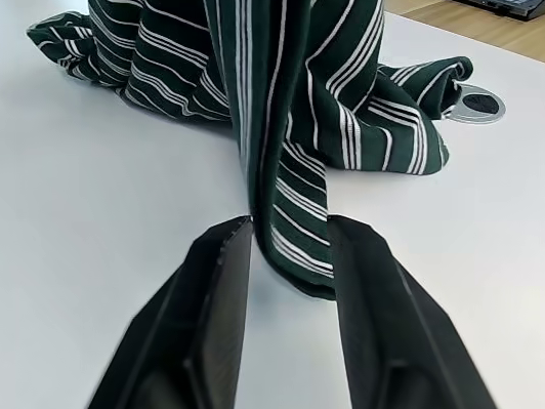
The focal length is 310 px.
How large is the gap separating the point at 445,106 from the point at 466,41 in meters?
0.158

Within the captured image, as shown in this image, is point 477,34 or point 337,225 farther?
point 477,34

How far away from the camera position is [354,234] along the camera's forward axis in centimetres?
7.8

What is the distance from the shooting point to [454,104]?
24.9 cm

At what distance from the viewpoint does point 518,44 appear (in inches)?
13.87

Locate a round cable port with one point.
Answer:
[480, 107]

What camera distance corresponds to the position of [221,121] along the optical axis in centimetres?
24.5

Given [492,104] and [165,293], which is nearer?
[165,293]

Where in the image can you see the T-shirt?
(258, 60)

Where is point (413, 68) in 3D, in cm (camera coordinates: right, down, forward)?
(10.0, -9.7, 22.4)

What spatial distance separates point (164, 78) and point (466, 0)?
1.515ft

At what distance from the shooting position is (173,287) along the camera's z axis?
6.5 centimetres

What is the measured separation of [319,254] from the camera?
0.154m

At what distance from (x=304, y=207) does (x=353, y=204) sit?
32 millimetres

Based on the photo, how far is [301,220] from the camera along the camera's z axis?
0.168 m

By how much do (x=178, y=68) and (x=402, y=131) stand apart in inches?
6.02

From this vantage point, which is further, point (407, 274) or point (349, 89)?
point (349, 89)

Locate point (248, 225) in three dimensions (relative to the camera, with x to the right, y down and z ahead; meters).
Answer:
(-0.008, 0.007, 0.098)

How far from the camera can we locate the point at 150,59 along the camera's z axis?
8.64 inches
